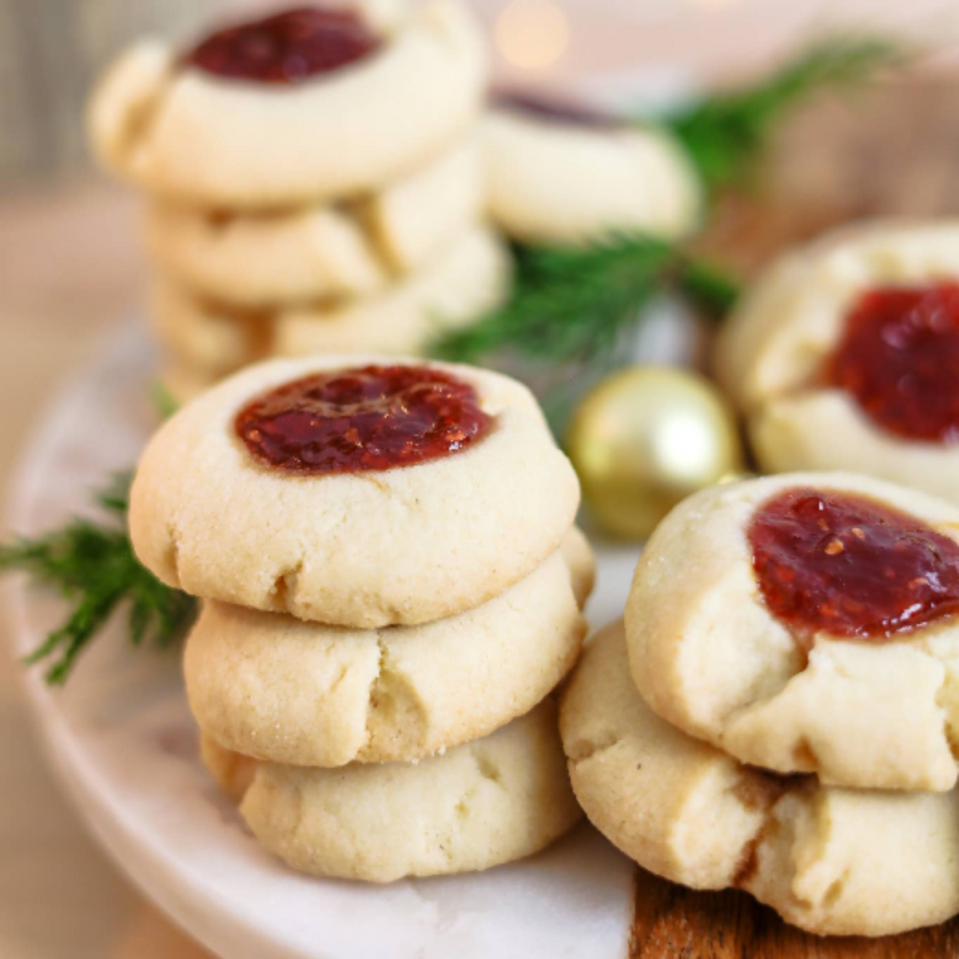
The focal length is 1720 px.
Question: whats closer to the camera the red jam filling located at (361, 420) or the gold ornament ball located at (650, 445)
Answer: red jam filling

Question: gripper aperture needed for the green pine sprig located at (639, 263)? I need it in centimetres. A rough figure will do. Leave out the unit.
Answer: 3

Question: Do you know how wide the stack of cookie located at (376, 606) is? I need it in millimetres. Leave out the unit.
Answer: 56

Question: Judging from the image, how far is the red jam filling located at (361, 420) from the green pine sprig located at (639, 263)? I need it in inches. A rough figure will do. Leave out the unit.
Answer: 4

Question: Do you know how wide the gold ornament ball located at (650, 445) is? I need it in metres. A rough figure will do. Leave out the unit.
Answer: 0.02

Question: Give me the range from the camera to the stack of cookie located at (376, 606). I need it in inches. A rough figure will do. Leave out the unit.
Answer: 7

